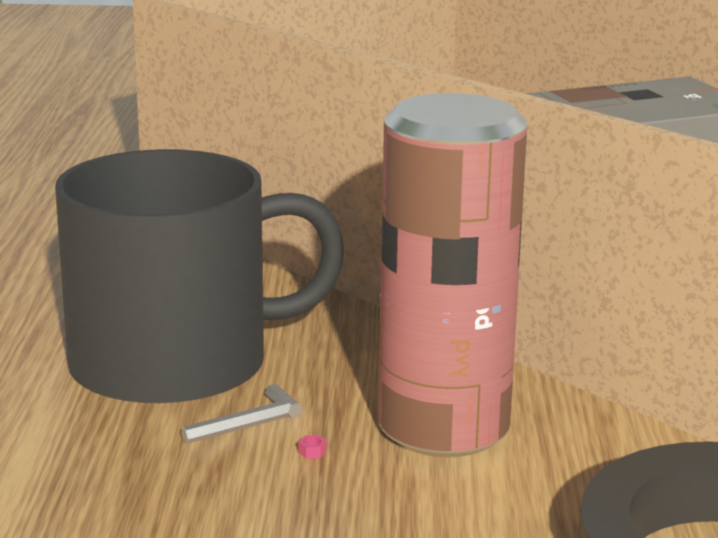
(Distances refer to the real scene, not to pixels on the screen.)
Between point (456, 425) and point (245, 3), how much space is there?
35.2cm

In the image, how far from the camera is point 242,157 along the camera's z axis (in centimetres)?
75.8

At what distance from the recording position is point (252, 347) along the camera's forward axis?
0.640m

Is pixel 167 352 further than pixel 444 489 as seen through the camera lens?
Yes

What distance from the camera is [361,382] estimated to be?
2.102 feet

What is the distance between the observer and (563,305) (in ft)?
2.074

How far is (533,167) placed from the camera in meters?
0.624

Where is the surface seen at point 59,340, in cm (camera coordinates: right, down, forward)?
(-13.5, 3.3, 67.6)

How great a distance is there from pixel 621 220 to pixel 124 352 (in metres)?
0.209

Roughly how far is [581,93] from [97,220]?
0.297 meters

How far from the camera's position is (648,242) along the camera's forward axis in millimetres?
592

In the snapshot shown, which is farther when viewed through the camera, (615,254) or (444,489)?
(615,254)

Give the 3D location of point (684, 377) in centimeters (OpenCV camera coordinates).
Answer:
(13.0, 4.4, 59.7)

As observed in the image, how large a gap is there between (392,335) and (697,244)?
12.3 cm

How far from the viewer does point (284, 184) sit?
741mm

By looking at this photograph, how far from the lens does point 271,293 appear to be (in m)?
0.729

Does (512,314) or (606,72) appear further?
(606,72)
